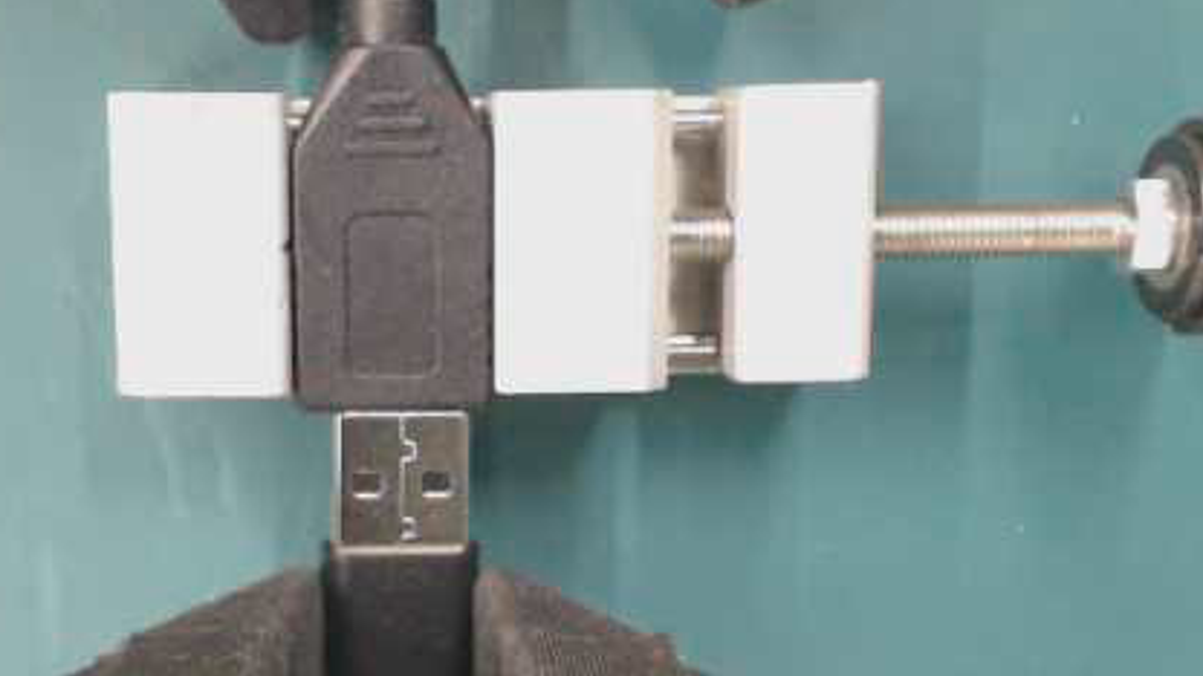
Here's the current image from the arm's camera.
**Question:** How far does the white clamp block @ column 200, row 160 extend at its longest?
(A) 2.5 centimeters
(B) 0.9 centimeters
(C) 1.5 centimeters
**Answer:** (A)

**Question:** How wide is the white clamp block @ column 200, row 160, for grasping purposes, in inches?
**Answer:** 0.6 inches

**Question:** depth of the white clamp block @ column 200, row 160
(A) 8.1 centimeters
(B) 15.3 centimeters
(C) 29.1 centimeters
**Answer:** (B)

